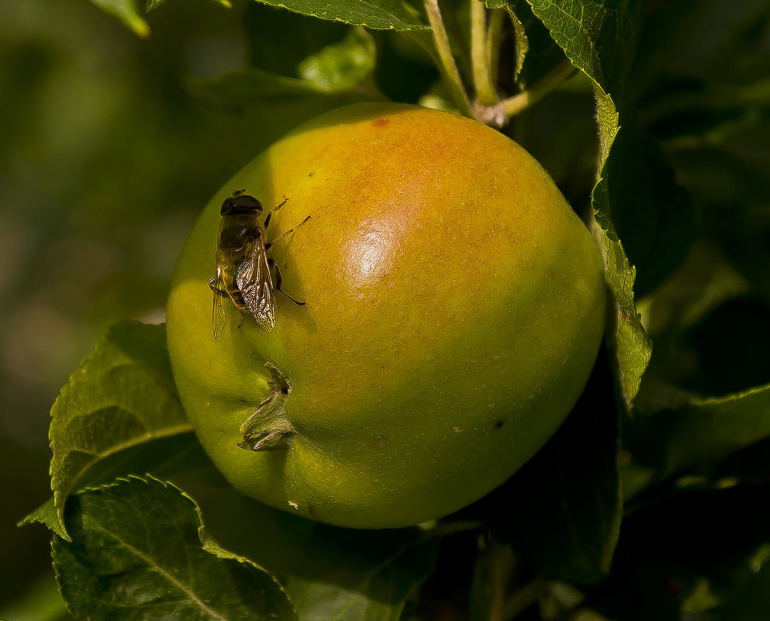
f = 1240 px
- Can you estimate how wide the green apple seen at (391,321) actually is?
- 1.9 in
- Give me the longest visible dimension of the hoverfly.
- 0.6 in
